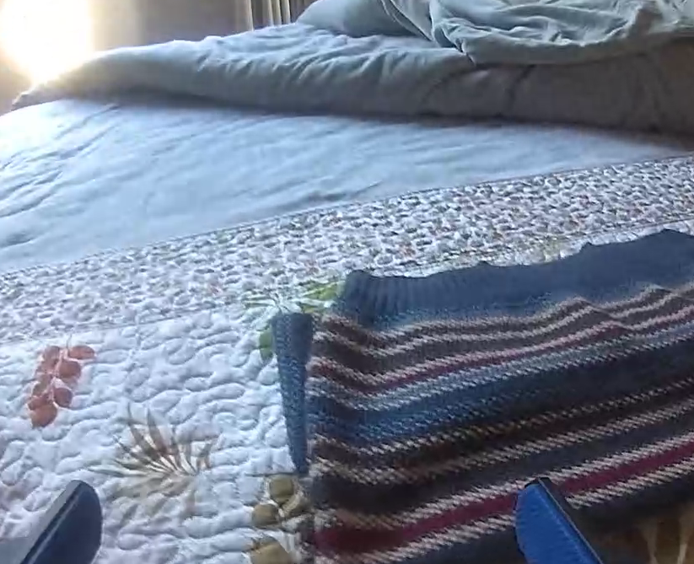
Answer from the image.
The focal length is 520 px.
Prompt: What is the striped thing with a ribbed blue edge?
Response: It is a knitted garment that looks like a sweater.

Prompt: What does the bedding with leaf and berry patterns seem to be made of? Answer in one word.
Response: Fabric

Prompt: Identify the one closer to the camera: the floral quilt @ column 55, row 436 or the point at column 318, row 284.
Response: the floral quilt @ column 55, row 436

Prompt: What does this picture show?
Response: A folded striped knit lies on a floral quilt on a bed with rumpled covers, with two blue gripper tips at the bottom of the view.

